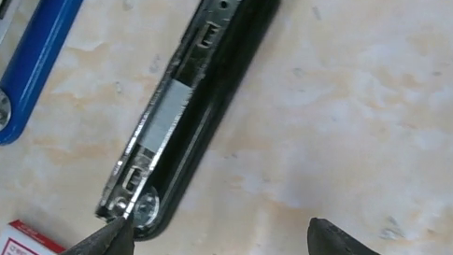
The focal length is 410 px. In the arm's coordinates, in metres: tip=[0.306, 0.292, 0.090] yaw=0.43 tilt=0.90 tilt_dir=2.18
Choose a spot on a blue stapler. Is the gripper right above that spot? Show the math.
Blue stapler: at (4, 69)
Going straight down, the gripper lands at: (252, 209)
Offset right in the picture ≈ -0.135 m
Offset up in the picture ≈ 0.076 m
Picture right, in the arm's axes = (cos(yaw), sin(yaw)) = (cos(0.43), sin(0.43)) = (0.909, 0.417)
Picture up, in the arm's axes = (-sin(yaw), cos(yaw)) = (-0.417, 0.909)
Move = offset right × picture right + offset up × picture up = -0.135 × (0.909, 0.417) + 0.076 × (-0.417, 0.909) = (-0.154, 0.013) m
New position = tip + move = (0.306, 0.292) + (-0.154, 0.013) = (0.152, 0.305) m
Distance to move = √((-0.154)² + 0.013²) = 0.155 m
Lined up (within 0.02 m)? 0.155 ≥ 0.02, so no
